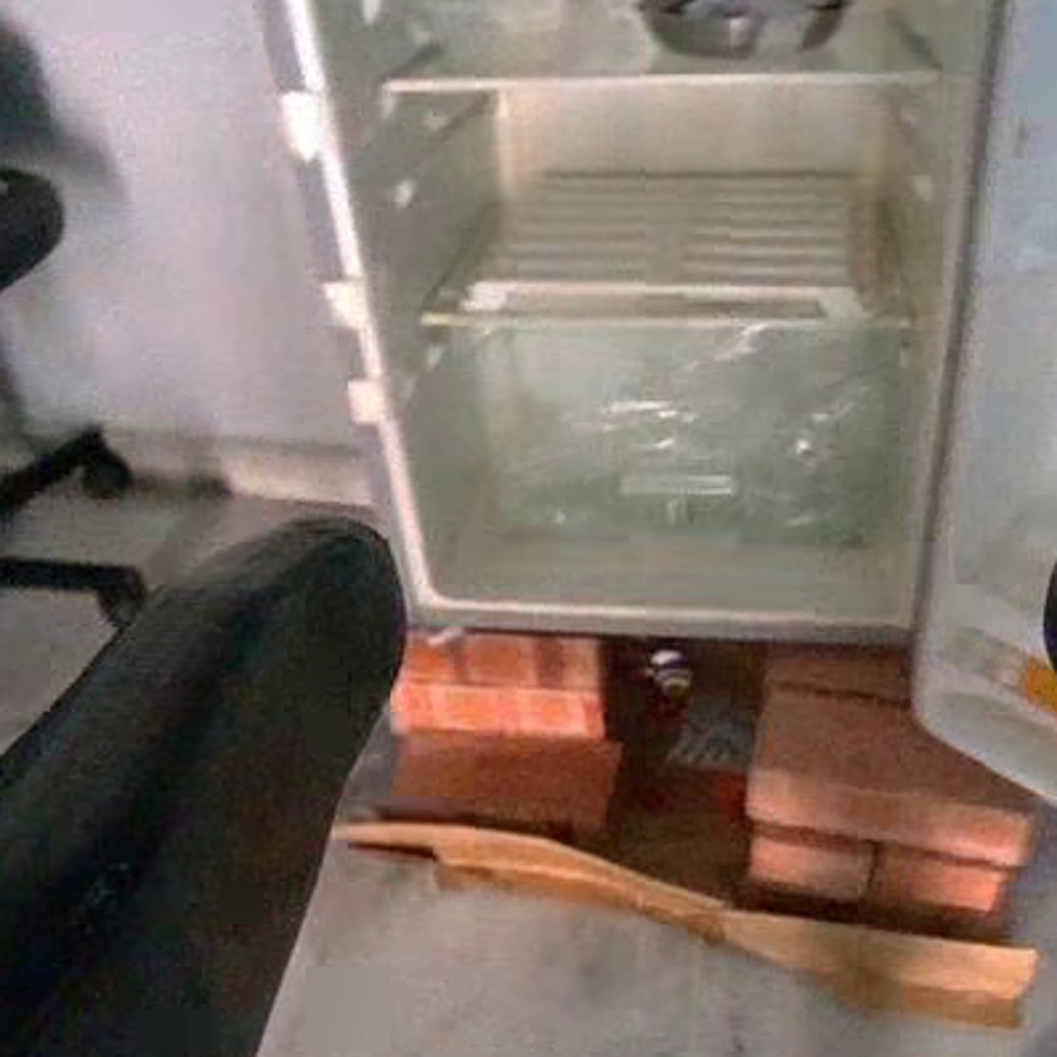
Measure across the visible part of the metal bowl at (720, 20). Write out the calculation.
Physical size ≈ 13.6 cm
Edges: (647, 23), (843, 15)
Apparent size = √((843 - 647)² + (23 - 15)²) = 196 px
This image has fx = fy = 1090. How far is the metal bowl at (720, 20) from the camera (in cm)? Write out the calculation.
Distance from the camera = focal length · physical size / apparent size = 1090 · 13.6 / 196 = 75.6 cm
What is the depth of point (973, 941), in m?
0.863
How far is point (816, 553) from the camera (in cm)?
96.3
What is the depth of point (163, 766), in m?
0.063
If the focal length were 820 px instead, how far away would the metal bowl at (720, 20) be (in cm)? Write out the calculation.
Distance from the camera = focal length · physical size / apparent size = 820 · 13.6 / 196 = 56.9 cm
